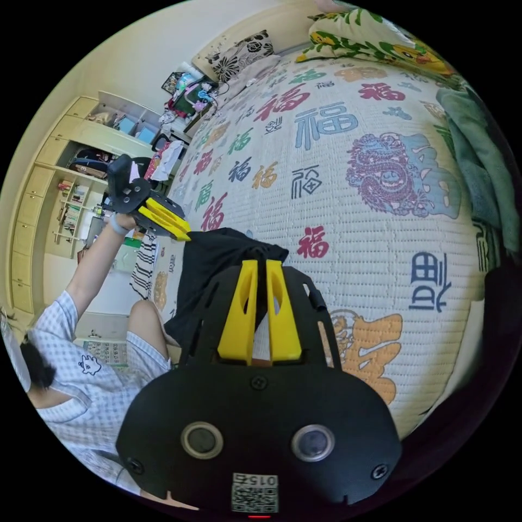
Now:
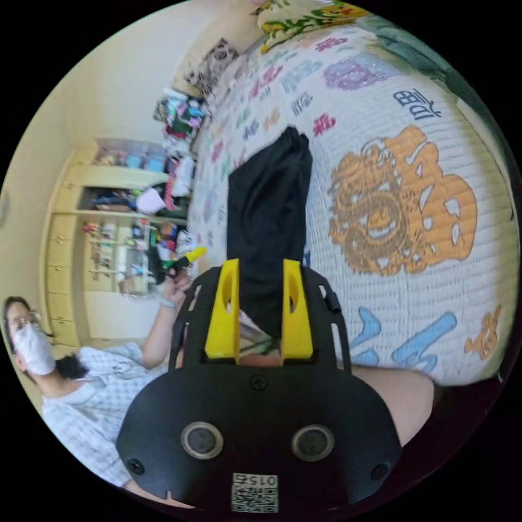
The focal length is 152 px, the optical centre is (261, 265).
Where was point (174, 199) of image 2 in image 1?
[152, 182]
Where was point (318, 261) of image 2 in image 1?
hidden
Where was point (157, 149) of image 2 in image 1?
[153, 119]
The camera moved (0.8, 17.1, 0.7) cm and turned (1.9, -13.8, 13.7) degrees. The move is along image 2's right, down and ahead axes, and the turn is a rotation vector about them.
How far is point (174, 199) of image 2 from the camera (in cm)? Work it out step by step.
Same point in image 1: (152, 182)
Lens distortion: too large to triangulate
Depth by eye ≈ 129.0 cm
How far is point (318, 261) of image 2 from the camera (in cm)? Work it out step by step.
Same point in image 1: hidden, so can't triangulate
Depth by eye ≈ 18.5 cm
